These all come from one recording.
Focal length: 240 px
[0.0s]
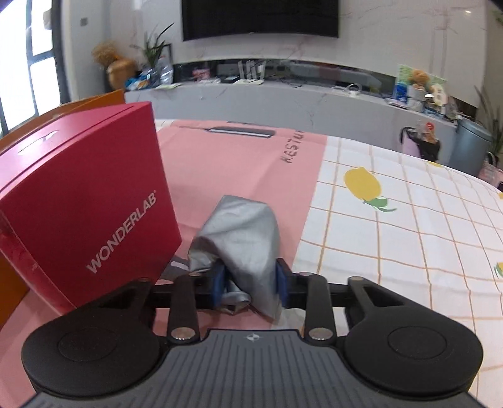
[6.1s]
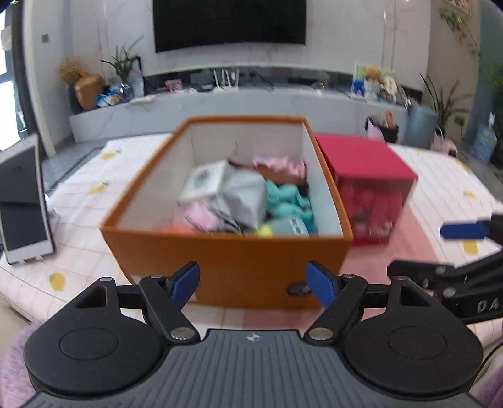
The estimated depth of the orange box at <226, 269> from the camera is 206 mm.
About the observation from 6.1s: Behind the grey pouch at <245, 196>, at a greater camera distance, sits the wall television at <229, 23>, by 1022 mm.
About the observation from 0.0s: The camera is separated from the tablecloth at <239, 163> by 330 mm.
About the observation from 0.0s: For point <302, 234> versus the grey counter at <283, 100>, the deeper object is the grey counter at <283, 100>.
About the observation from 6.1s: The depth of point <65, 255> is 300 mm.
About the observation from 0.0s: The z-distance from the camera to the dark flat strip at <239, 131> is 403 mm.
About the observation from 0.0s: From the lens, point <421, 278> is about 177 mm away.
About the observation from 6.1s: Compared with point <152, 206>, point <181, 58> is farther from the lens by 1302 mm.
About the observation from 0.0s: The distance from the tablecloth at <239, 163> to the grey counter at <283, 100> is 1289 mm.
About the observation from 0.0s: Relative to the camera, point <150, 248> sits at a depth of 165 mm.
